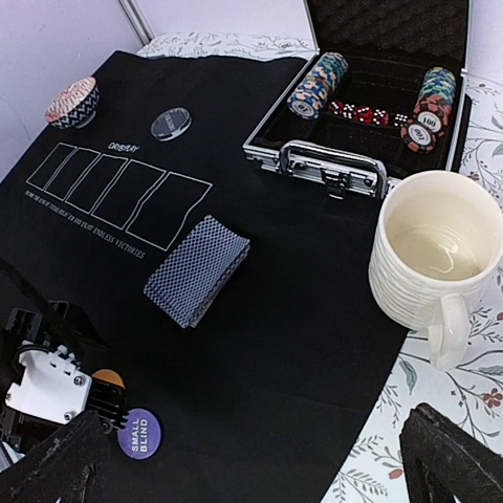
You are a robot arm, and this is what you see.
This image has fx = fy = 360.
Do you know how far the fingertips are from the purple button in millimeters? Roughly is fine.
235
